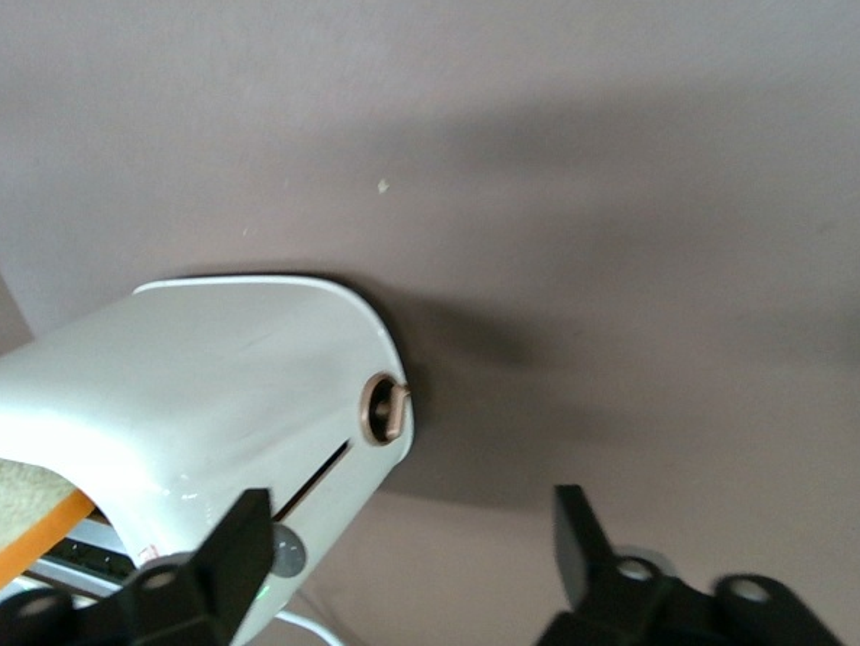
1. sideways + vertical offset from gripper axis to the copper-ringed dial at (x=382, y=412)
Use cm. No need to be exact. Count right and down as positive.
[-3, 3]
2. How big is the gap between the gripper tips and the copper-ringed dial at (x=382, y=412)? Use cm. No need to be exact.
15
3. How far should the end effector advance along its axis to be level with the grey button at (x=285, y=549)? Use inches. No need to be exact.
2
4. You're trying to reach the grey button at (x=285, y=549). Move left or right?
left
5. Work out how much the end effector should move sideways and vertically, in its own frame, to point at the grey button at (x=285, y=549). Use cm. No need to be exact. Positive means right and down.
[-5, 5]
